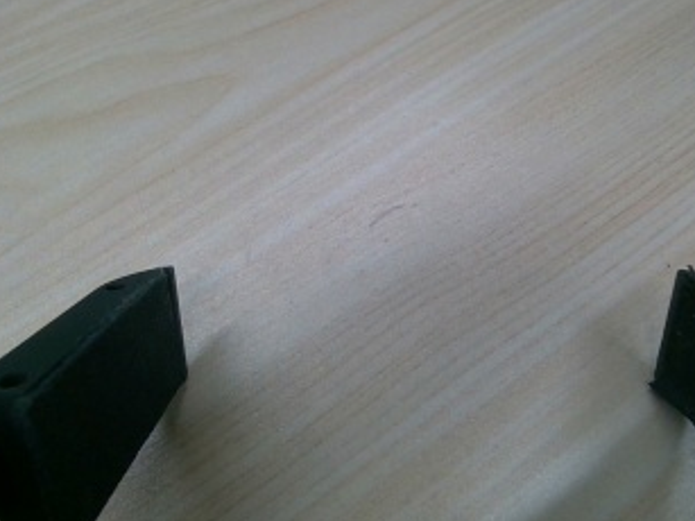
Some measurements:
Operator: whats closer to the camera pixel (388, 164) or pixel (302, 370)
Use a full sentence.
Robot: In the comparison between pixel (388, 164) and pixel (302, 370), the closer to the camera is pixel (302, 370).
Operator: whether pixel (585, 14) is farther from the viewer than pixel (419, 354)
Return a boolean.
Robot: True
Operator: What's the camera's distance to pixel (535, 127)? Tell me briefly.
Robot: In camera coordinates, pixel (535, 127) has a depth of 0.12 m.
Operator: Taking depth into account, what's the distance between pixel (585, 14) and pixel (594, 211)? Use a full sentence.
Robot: The segment joining pixel (585, 14) and pixel (594, 211) has a length of 0.07 m.
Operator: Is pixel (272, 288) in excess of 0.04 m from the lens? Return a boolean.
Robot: True
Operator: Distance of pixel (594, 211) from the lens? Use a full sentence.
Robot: From where the picture was taken, pixel (594, 211) is about 0.11 m away.
